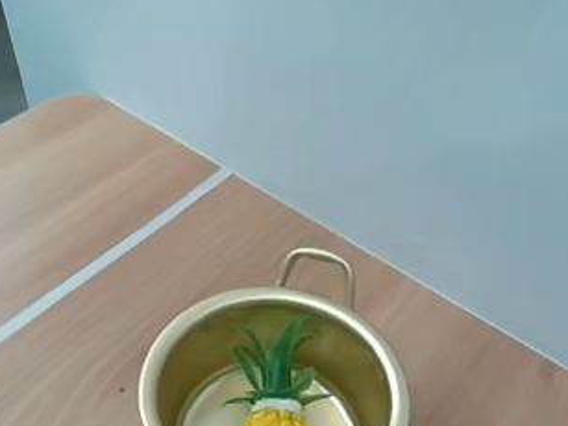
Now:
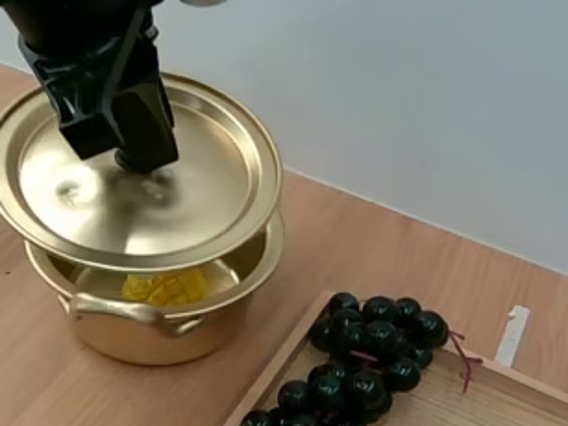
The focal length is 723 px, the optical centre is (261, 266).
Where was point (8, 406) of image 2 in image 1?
out of view
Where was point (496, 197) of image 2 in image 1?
out of view
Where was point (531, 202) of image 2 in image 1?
out of view
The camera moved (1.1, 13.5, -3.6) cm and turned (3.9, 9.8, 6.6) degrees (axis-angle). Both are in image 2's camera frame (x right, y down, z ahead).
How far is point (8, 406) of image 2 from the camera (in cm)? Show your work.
Match in image 1: out of view, so can't triangulate
Depth by eye: about 44.0 cm
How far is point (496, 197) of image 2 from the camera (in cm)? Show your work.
Match in image 1: out of view, so can't triangulate
Depth by eye: about 57.0 cm
